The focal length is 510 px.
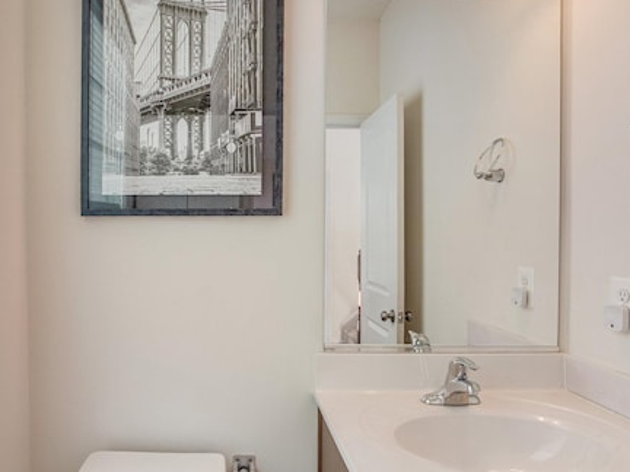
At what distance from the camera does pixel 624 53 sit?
1180 millimetres

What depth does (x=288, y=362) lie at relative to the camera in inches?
56.3

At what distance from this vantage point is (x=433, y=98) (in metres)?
1.44

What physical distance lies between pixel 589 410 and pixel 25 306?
149 centimetres

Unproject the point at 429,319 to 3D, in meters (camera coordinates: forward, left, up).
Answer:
(1.41, -0.32, -0.23)

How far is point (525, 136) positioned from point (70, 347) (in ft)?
4.57

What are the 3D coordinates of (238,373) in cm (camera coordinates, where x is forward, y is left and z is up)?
(143, 21, -39)

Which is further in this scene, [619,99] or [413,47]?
[413,47]

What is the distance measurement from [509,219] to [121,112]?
1114mm

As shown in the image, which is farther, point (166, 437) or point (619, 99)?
point (166, 437)

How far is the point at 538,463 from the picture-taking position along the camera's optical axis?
1.12 meters

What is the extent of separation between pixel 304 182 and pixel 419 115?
14.6 inches

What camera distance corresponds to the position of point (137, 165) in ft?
4.74

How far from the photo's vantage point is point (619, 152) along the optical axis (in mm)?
1188

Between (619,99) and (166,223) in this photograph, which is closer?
(619,99)

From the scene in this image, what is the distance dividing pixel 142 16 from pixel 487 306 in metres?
1.25

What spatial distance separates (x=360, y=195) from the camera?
143 cm

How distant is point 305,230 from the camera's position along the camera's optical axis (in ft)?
4.73

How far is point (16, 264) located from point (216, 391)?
629 mm

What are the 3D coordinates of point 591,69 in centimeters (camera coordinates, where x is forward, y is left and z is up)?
(131, -71, 43)

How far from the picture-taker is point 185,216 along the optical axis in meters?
1.44
